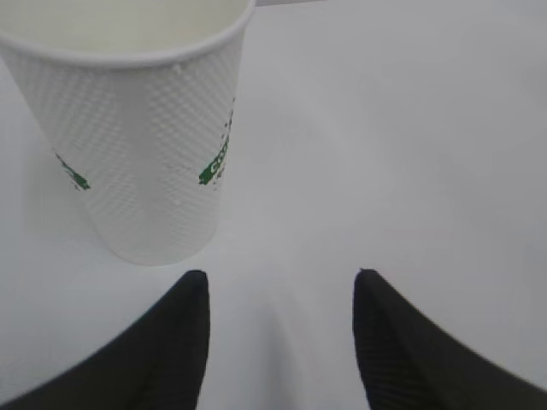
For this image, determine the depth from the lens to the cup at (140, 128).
125 mm
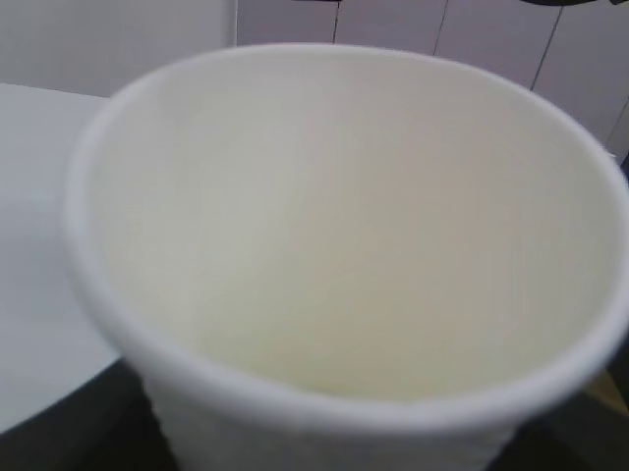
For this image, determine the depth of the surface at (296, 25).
1562 mm
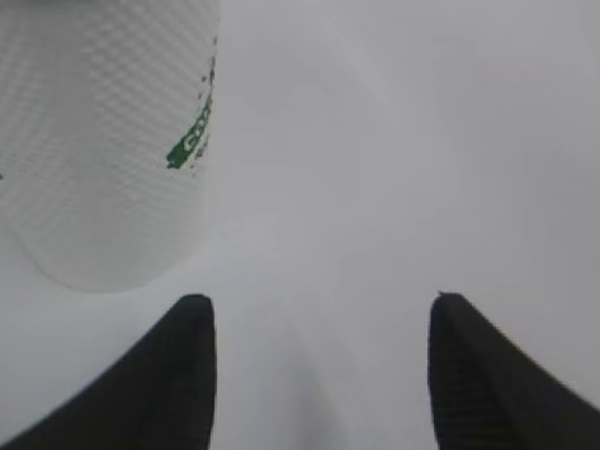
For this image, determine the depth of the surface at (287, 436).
177 mm
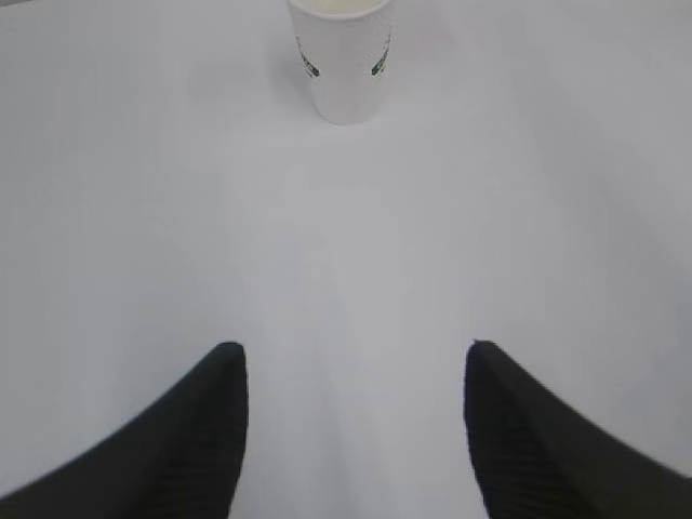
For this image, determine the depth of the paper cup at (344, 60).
379 mm
